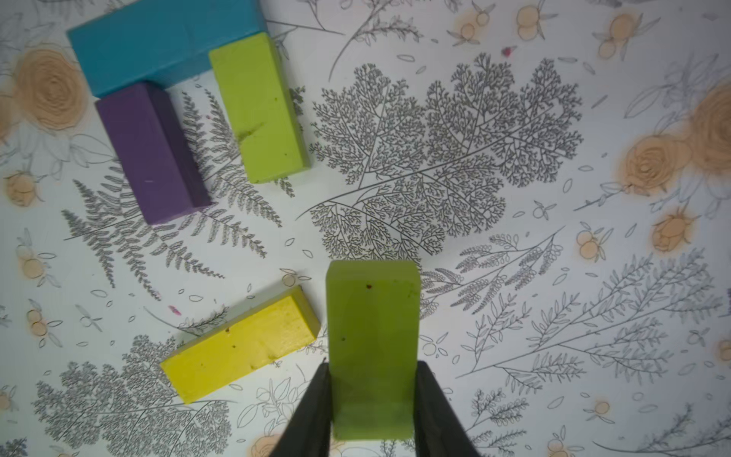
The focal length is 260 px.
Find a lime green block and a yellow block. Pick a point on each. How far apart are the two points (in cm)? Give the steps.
Lime green block: pixel (260, 110), depth ≈ 12.5 cm
Yellow block: pixel (241, 344), depth ≈ 14.5 cm
Difference in the image plane ≈ 11.7 cm
Depth difference = 14.5 - 12.5 = 2.0 cm
Distance = √(difference in the image plane² + depth difference²) = √(11.7² + 2.0²) = 11.9 cm
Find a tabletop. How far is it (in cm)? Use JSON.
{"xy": [514, 316], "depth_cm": 15.4}
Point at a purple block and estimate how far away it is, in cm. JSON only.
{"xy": [153, 158], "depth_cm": 13.0}
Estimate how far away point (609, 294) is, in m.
0.151
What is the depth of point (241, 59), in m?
0.122
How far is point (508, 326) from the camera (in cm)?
15.5
